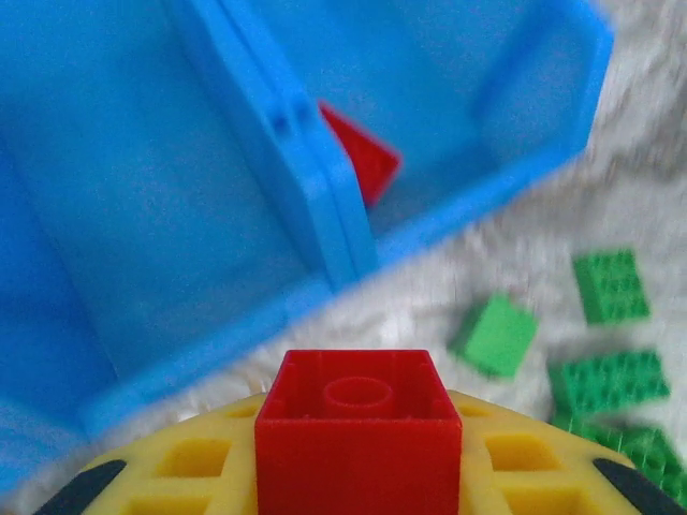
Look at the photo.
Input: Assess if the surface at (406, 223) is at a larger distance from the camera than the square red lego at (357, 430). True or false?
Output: true
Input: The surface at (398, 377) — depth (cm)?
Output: Roughly 8.6 cm from the viewpoint.
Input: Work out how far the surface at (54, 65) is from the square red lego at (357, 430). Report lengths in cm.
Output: ~32.1 cm
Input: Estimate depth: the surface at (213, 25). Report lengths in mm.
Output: Somewhere near 172 mm.
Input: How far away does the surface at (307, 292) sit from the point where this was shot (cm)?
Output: About 20.6 cm.
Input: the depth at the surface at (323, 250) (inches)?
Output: That's 7.2 in.
